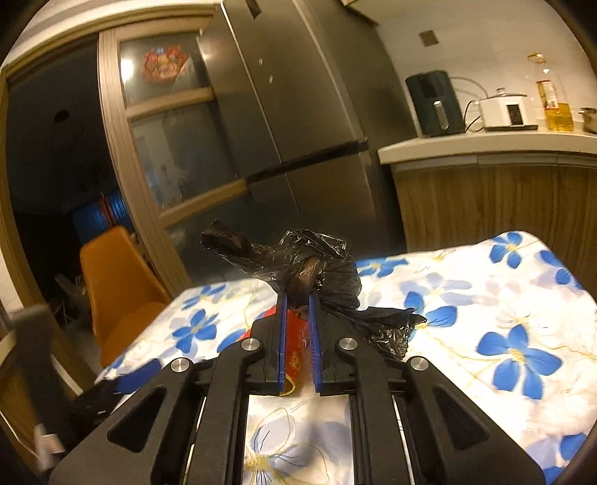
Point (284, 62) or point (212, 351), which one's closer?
point (212, 351)
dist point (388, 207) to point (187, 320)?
27.8 in
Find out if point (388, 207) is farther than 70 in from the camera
no
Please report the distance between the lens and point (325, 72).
22.5 in
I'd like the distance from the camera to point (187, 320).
14.5 in
